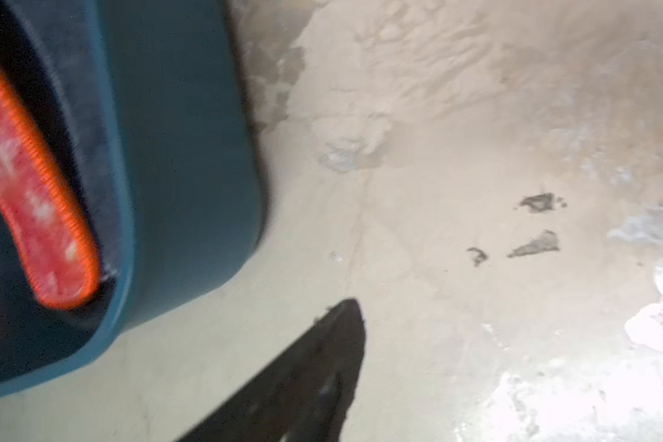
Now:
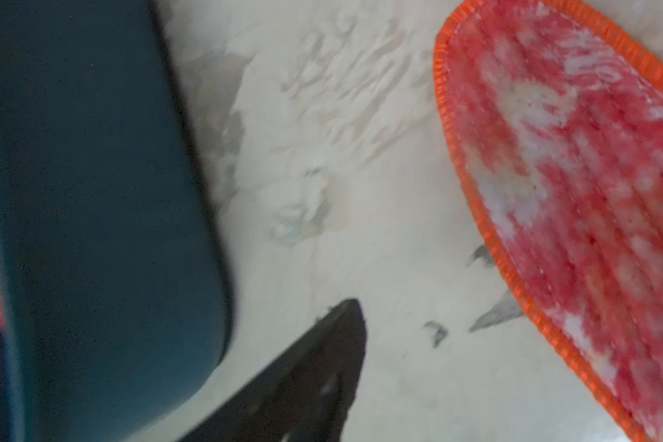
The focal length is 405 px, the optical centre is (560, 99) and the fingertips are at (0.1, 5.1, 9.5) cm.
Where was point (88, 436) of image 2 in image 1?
[158, 301]
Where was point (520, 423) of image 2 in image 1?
[538, 325]
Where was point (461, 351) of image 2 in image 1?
[497, 271]
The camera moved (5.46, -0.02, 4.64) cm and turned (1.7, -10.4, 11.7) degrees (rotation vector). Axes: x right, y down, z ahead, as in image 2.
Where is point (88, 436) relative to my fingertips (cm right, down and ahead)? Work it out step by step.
Same point in image 1: (158, 301)
Lens distortion: small
Without the rotation = (158, 301) rotated by (-1.7, 10.4, -11.7) degrees = (319, 350)
Disparity in x = 319 − 88 = 231 px
Pixels from centre = 319 − 560 = -241 px
Depth = (focal length × move right − pixels from centre × move ahead) / disparity = (405 × 5.46 − (-241) × 4.64) / 231 = (2211.3 − (-1118.24)) / 231 = 3329.54 / 231 = 14.4 cm
Right of the camera ≈ -16.8 cm
Down from the camera ≈ 11.2 cm
From the fingertips = (right, down, depth) − fingertips = (-16.8, 11.2, 14.4) − (0.1, 5.1, 9.5) = (-16.9, 6.1, 4.9) cm
If I closed now, would that point be between the fingertips? no
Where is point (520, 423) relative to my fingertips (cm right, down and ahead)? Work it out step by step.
Same point in image 1: (538, 325)
Lens distortion: small
Without the rotation = (538, 325) rotated by (-1.7, 10.4, -11.7) degrees = (661, 337)
Disparity in x = 661 − 520 = 141 px
Pixels from centre = 661 − 560 = 101 px
Depth = (focal length × move right − pixels from centre × move ahead) / disparity = (405 × 5.46 − 101 × 4.64) / 141 = (2211.3 − 468.64) / 141 = 1742.66 / 141 = 12.4 cm
Right of the camera ≈ -1.2 cm
Down from the camera ≈ 9.3 cm
From the fingertips = (right, down, depth) − fingertips = (-1.2, 9.3, 12.4) − (0.1, 5.1, 9.5) = (-1.3, 4.2, 2.9) cm
If I closed now, would that point be between the fingertips? no
